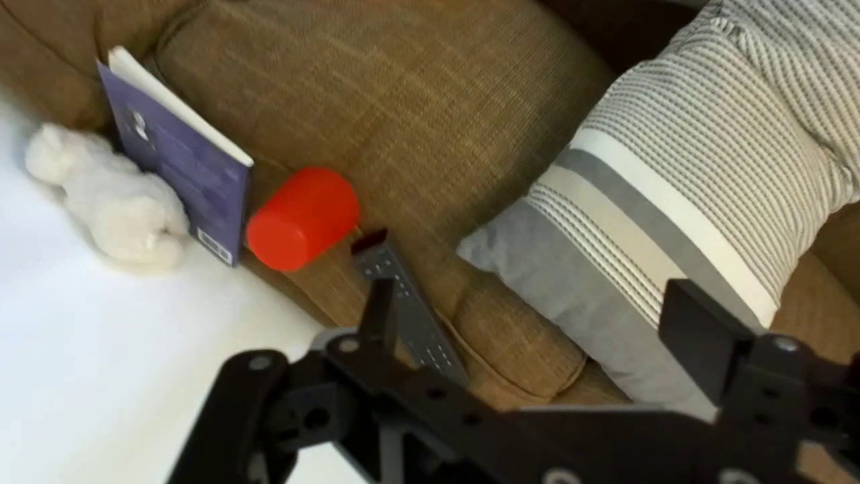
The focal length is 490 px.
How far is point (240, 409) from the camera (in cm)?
9.2
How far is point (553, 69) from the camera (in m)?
0.555
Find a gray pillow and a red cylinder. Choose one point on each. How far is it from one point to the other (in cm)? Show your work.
Gray pillow: pixel (700, 179), depth ≈ 42.5 cm
Red cylinder: pixel (306, 217), depth ≈ 42.4 cm
Gap across the image ≈ 34.1 cm
Depth gap = 42.5 − 42.4 = 0.1 cm
Total distance = √(gap across the image² + depth gap²) = √(34.1² + 0.1²) = 34.1 cm
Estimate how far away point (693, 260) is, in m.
0.420
